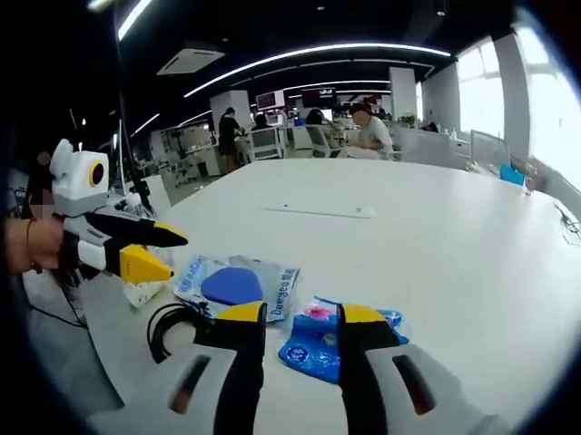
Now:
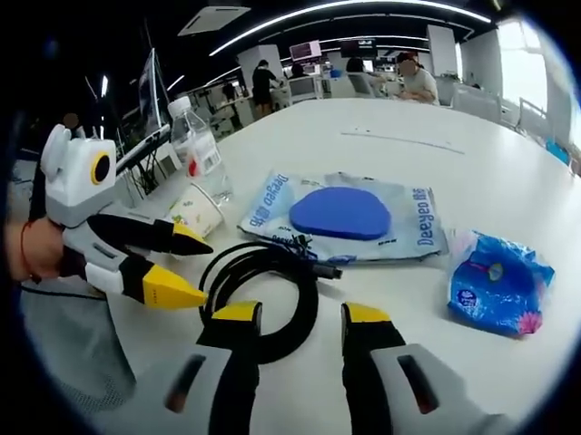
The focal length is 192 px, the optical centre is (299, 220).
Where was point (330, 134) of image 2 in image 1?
[255, 209]
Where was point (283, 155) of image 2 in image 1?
[214, 231]
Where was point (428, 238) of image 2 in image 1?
[278, 310]
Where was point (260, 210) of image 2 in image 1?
[185, 281]
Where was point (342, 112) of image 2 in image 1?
[277, 180]
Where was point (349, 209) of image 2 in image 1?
[236, 286]
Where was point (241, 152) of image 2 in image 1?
[187, 222]
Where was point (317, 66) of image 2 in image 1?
[280, 116]
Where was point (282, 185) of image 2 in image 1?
[201, 263]
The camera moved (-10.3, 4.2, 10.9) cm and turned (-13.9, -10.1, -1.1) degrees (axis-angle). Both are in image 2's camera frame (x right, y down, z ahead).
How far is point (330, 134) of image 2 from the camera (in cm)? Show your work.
Same point in image 1: (255, 209)
Lens distortion: too large to triangulate
Depth by eye ≈ 42.0 cm
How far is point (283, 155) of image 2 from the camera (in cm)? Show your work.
Same point in image 1: (214, 231)
Lens distortion: too large to triangulate
Depth by eye ≈ 37.5 cm
